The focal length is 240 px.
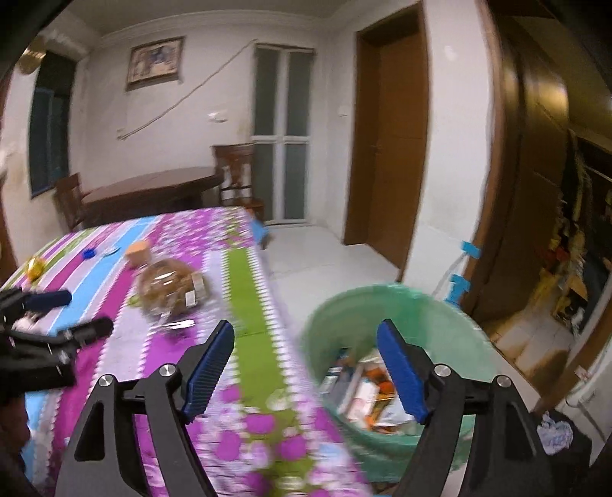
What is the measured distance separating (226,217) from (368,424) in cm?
56.3

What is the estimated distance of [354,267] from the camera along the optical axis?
6.297 ft

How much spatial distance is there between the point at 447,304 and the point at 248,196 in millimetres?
2323

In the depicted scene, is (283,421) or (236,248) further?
(236,248)

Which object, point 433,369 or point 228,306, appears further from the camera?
point 228,306

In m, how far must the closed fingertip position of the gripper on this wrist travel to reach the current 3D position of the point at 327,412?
0.084

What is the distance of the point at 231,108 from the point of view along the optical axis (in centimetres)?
191.2

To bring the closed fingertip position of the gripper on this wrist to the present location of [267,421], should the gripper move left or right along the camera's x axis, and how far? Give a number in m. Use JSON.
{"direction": "left", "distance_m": 0.029}

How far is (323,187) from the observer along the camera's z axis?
2.605 meters

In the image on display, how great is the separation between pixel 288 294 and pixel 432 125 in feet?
4.625

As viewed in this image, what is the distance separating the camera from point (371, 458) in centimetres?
13.3

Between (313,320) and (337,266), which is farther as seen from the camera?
(337,266)

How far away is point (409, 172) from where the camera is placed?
158.1cm

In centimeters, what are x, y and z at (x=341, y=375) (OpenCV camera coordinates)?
(5.1, 16.2, 30.4)

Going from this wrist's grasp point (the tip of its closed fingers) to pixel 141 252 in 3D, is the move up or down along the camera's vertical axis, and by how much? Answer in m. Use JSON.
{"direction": "up", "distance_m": 0.052}

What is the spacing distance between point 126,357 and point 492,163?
52.86 inches

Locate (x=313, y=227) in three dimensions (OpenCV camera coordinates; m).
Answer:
(0.096, -0.397, 2.739)

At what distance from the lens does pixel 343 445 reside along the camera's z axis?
12.7 centimetres

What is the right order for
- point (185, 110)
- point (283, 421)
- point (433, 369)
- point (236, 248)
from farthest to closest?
point (185, 110) > point (236, 248) > point (283, 421) > point (433, 369)

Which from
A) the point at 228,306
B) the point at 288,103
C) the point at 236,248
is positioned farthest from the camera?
the point at 288,103

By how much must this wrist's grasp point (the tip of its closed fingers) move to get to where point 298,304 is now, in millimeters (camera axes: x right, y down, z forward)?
(-43, 230, 1331)

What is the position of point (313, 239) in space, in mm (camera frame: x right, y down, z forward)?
(88, -231, 2415)

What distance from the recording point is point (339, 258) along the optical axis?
205.3cm

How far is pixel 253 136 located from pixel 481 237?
7.269 ft

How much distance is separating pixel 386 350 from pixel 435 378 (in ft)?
0.114

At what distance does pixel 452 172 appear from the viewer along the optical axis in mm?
1030

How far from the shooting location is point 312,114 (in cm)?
221.0
